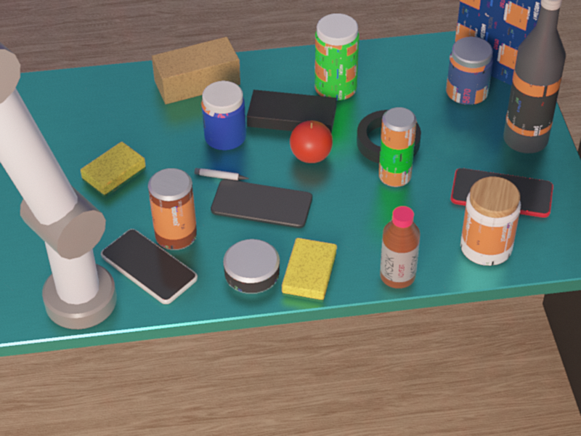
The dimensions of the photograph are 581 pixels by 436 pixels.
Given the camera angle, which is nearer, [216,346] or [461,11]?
[461,11]

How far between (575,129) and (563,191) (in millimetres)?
1414

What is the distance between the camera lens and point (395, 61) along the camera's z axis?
223.3 centimetres

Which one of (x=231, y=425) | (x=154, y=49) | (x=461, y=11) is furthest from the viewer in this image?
(x=154, y=49)

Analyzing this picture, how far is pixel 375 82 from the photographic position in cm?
219.7

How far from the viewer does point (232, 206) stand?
1.992 meters

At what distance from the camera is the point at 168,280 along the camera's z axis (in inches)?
74.53

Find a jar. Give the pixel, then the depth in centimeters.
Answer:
(224, 115), 202.4 centimeters

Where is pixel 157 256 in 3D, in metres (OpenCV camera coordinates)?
(-0.205, 0.060, 1.924)

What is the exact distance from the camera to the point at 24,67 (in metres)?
3.566

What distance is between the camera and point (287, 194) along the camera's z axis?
2.009m

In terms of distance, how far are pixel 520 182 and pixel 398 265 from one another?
30.4 cm

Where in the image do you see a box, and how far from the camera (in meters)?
[194, 69], 2.135 meters

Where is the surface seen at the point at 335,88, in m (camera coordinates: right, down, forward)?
(0.077, -0.223, 2.137)

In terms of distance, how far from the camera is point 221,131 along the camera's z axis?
2.047m

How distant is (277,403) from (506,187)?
1.112m

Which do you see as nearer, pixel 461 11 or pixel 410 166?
pixel 410 166

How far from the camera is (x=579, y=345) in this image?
2730 mm

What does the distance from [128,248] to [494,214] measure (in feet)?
1.848
